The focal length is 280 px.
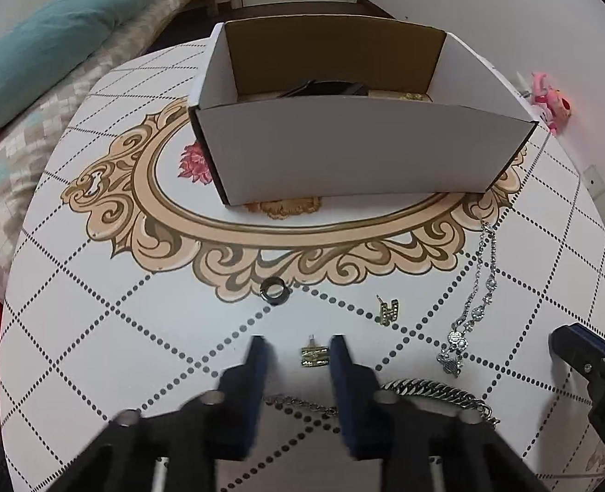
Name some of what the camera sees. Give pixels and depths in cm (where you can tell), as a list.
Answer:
- small gold earring [314, 355]: 12.1 cm
- black ring [274, 286]
- heavy silver chain bracelet [438, 395]
- white cardboard box [354, 159]: 13.2 cm
- thin silver necklace [474, 302]

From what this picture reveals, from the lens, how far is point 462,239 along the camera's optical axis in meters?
0.148

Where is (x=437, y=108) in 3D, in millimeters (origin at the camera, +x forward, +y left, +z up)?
(102, -58, 60)

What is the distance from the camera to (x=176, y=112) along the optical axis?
0.200 metres

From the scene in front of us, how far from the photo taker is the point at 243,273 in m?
0.138

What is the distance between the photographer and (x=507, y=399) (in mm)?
106

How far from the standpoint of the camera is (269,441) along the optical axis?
10.3cm

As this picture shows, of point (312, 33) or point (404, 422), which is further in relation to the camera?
point (312, 33)

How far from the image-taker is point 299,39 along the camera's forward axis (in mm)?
164

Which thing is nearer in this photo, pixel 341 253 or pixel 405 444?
pixel 405 444

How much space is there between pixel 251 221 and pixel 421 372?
0.381ft

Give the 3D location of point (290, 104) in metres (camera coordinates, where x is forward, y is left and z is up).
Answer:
(0.099, 0.004, 0.055)

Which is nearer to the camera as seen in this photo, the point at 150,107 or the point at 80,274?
the point at 80,274

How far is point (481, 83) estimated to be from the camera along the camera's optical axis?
13.8cm

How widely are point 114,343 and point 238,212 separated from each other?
0.329 feet

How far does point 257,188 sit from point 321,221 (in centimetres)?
3.8

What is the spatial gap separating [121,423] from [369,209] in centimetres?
15.0

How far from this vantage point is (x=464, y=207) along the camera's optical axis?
15.9 centimetres
